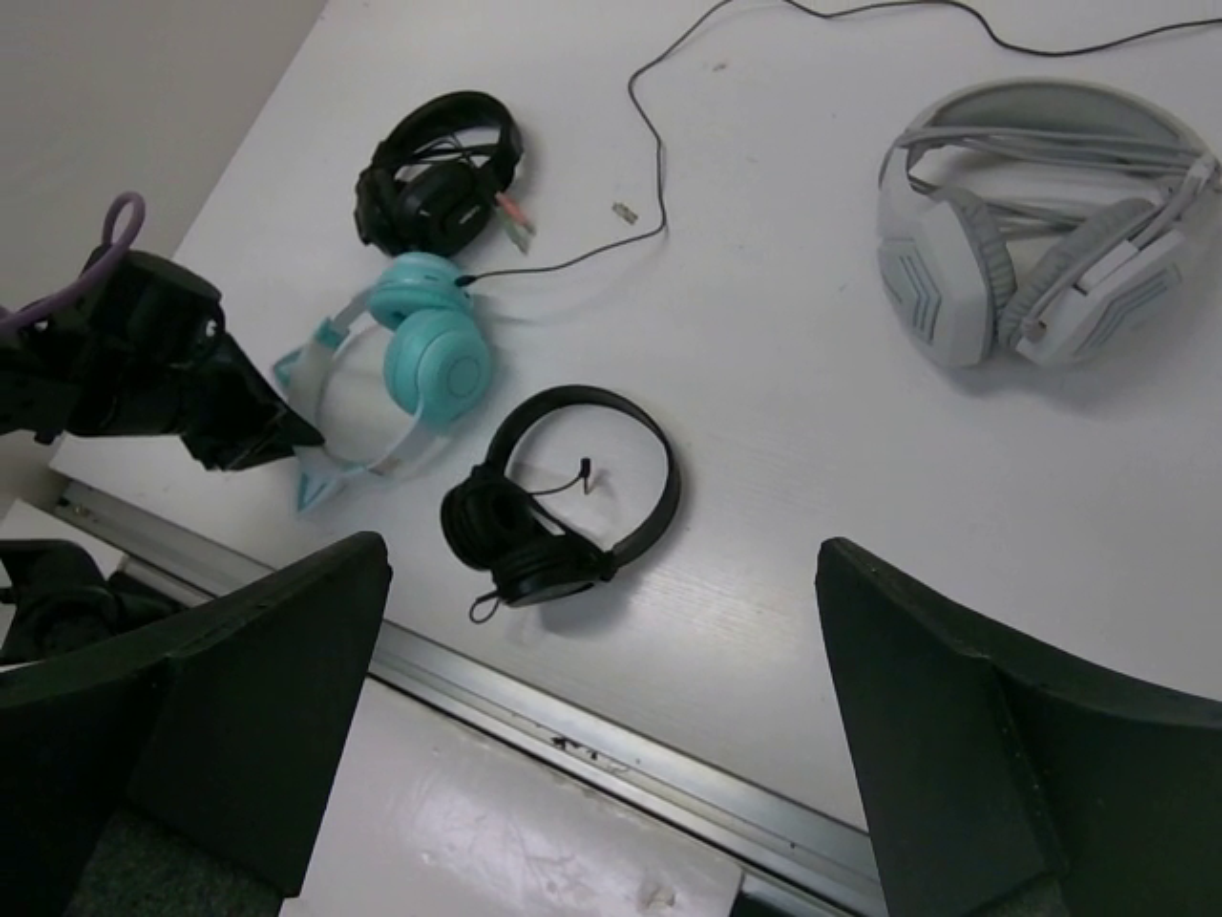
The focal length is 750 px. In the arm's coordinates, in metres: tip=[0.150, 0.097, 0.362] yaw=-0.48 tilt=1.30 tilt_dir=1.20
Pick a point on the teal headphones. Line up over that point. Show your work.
Teal headphones: pixel (440, 358)
Going straight down, the gripper lands at: (822, 701)
Error right in the image ≈ -0.250 m
Error up in the image ≈ 0.247 m
Image right, in the arm's axes = (cos(yaw), sin(yaw)) = (cos(-0.48), sin(-0.48)) = (0.887, -0.462)
Image up, in the arm's axes = (-sin(yaw), cos(yaw)) = (0.462, 0.887)
Move = error right * image right + error up * image up = -0.250 * (0.887, -0.462) + 0.247 * (0.462, 0.887) = (-0.108, 0.335) m
New position = tip + move = (0.150, 0.097) + (-0.108, 0.335) = (0.042, 0.432) m
Length of the move = sqrt((-0.108)^2 + 0.335^2) = 0.352 m
Lined up already (within 0.02 m)? 0.352 >= 0.02, so no
